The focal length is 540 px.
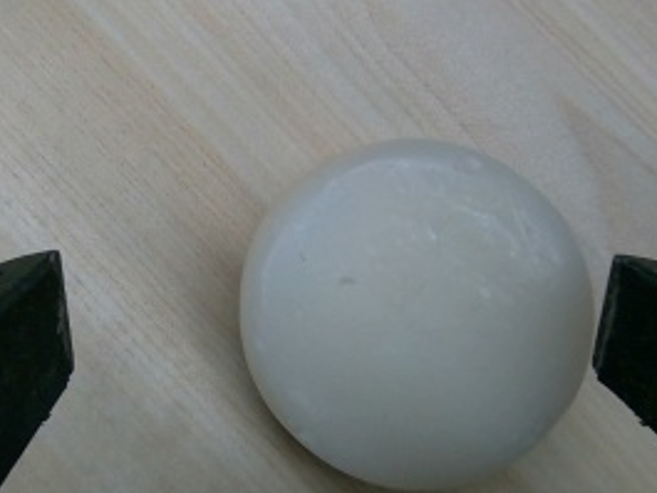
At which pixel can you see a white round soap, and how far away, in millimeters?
[412,310], 95 millimeters

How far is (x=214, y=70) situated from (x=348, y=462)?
0.311ft

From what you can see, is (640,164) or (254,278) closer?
(254,278)

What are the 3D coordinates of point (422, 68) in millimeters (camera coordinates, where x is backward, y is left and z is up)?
(-134, -23, 44)

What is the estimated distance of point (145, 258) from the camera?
131 millimetres

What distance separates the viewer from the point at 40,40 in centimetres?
13.0

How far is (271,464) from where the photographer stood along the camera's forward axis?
13.2 centimetres

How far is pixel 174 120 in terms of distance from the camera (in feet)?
0.431

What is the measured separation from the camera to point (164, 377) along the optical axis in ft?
0.431

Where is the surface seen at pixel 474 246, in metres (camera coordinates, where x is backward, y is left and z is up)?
(-0.096, -0.025, 0.000)

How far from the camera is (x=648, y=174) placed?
13.6 centimetres

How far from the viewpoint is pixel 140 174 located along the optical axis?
13.1 cm

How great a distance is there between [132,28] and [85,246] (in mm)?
56

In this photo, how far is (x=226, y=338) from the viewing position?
0.433ft

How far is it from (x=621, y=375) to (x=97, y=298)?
4.40 inches

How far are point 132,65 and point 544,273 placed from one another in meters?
0.106
